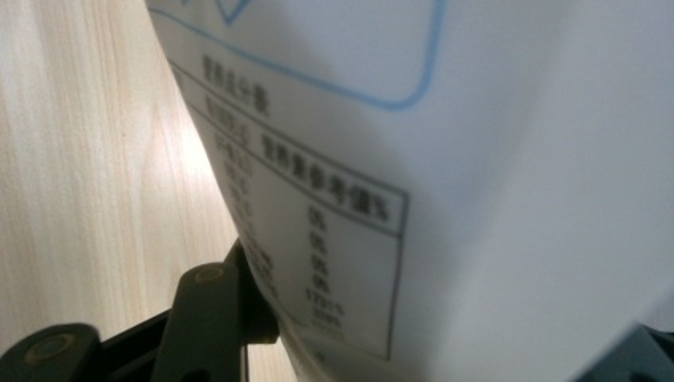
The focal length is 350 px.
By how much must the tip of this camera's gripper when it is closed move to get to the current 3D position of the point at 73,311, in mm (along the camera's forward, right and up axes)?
(16, -107, -39)

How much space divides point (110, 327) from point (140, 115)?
0.326 feet

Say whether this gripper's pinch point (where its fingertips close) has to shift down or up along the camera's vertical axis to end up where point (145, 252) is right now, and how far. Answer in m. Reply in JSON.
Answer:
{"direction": "down", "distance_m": 0.023}

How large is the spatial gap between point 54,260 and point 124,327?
4.4cm

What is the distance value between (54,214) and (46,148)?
0.079ft

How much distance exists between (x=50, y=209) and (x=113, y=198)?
1.10 inches

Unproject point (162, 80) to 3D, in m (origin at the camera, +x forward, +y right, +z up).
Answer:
(0.192, -0.097, 0.062)

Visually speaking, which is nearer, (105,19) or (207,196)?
(105,19)

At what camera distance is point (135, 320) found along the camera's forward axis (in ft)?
0.512

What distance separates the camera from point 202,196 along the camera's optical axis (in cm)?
21.7

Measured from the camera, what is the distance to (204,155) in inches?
8.78

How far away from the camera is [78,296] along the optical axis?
13.1cm

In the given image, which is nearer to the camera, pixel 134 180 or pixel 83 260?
pixel 83 260

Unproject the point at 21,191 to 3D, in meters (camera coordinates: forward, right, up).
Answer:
(0.116, -0.106, 0.000)

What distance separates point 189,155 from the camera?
0.684ft

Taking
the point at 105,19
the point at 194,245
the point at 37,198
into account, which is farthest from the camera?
the point at 194,245

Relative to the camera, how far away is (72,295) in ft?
0.421

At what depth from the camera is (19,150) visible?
11.7 centimetres

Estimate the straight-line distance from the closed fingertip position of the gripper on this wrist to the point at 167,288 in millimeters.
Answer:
124

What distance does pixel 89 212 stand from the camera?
0.139 metres

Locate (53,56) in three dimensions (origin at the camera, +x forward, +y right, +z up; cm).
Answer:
(13.2, -10.8, 5.1)

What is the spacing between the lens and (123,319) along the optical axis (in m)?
0.149

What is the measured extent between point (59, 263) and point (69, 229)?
1.3 centimetres

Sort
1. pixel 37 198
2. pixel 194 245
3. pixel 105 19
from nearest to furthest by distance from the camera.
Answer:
pixel 37 198 < pixel 105 19 < pixel 194 245

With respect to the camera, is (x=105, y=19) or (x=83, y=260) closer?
(x=83, y=260)

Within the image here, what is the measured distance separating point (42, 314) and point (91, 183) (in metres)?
0.051
